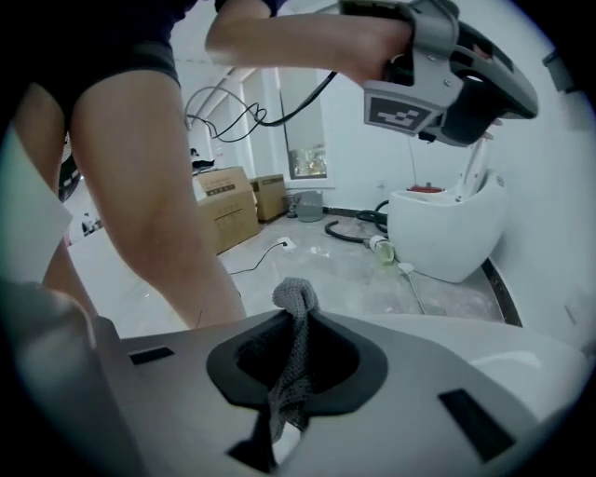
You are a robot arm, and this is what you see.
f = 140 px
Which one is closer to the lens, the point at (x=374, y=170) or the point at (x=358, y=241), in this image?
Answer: The point at (x=358, y=241), I think.
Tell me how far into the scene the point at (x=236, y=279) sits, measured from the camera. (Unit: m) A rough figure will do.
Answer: Somewhere near 0.9 m.
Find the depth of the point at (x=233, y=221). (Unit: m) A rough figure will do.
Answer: Approximately 1.2 m.
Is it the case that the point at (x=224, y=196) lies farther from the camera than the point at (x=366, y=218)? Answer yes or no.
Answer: no
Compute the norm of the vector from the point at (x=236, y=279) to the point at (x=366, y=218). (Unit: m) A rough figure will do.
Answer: Approximately 1.4 m.
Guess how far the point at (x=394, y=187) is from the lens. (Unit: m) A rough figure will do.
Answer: 1.3 m.
